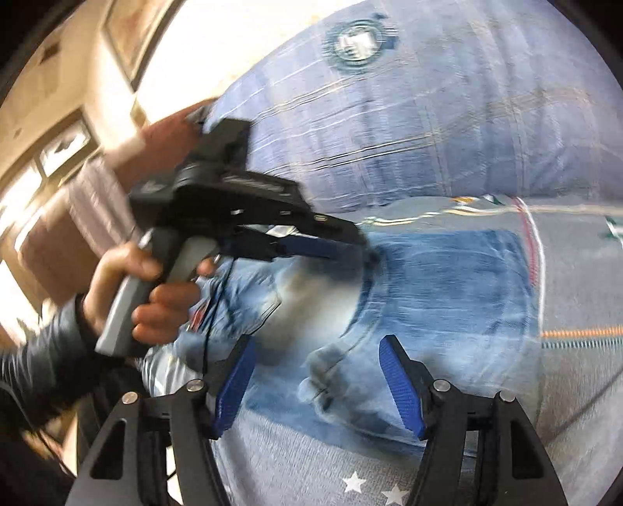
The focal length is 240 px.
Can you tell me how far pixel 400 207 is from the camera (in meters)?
0.340

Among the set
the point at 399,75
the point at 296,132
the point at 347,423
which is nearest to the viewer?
the point at 347,423

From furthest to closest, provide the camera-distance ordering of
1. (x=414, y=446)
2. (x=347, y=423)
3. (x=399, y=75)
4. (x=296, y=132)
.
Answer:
1. (x=296, y=132)
2. (x=399, y=75)
3. (x=347, y=423)
4. (x=414, y=446)

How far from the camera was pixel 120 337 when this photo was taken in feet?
0.372

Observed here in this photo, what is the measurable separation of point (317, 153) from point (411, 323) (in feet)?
1.313

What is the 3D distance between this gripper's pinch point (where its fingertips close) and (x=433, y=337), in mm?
80

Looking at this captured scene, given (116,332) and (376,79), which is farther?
(376,79)

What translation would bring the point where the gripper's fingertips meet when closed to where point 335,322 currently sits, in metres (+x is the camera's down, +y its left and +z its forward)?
(0.005, -0.015, 0.068)

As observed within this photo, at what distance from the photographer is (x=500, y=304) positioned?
12.9 centimetres

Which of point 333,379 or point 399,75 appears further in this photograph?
point 399,75

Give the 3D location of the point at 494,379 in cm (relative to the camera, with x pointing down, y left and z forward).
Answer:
(6.1, -10.2, 10.0)

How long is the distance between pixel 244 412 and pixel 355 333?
11.5 centimetres

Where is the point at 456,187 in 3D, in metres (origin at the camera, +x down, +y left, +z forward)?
(-0.131, -0.217, 0.311)

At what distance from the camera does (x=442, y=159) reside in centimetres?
29.8

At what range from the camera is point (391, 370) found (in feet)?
0.318

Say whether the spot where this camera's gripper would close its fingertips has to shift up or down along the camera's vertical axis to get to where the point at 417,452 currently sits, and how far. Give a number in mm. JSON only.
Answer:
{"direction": "down", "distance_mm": 62}

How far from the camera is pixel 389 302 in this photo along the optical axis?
18.6 centimetres

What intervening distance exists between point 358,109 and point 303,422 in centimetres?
43.6

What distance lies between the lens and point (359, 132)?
0.362 m

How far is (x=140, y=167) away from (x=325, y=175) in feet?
1.983

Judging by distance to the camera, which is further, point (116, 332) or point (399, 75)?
point (399, 75)

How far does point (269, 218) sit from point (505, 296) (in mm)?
165

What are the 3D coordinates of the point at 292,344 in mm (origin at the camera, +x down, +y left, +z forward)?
(63, 20, 203)

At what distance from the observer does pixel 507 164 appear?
23.2 centimetres

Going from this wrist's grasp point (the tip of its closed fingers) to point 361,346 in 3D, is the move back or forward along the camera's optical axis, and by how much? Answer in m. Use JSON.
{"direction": "forward", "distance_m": 0.040}

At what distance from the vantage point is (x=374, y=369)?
15.1 centimetres

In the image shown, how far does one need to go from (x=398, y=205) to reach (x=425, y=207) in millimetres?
47
